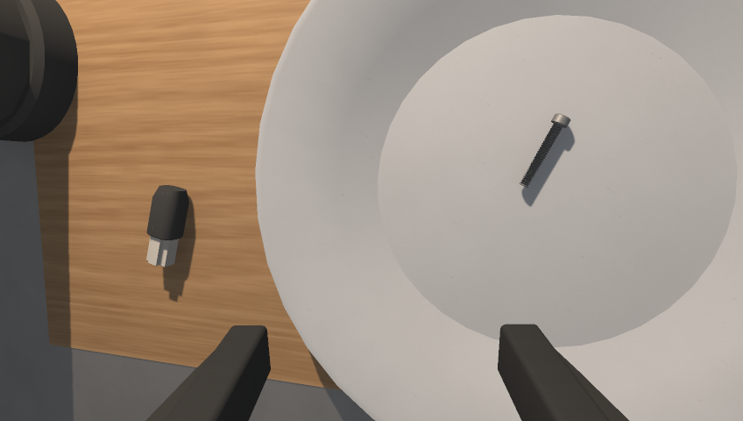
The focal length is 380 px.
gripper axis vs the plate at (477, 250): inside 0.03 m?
Nope.

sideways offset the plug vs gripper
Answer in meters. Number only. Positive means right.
-0.106

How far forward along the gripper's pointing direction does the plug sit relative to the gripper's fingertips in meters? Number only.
0.095

